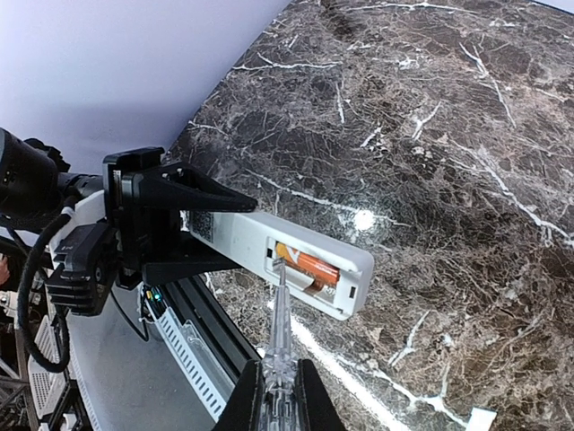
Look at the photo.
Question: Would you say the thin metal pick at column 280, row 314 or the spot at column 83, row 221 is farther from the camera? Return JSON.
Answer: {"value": "spot at column 83, row 221"}

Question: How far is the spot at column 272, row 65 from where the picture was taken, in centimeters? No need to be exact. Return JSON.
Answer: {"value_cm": 57}

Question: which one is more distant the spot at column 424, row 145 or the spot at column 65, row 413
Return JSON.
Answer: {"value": "spot at column 65, row 413"}

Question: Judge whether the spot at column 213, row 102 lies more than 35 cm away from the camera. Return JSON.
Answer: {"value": true}

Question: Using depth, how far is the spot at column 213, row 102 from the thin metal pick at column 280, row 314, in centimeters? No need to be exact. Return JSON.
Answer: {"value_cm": 61}

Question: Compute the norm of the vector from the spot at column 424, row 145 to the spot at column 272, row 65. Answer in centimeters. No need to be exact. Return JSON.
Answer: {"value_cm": 37}

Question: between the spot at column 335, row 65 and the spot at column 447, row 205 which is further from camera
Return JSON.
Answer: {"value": "spot at column 335, row 65"}

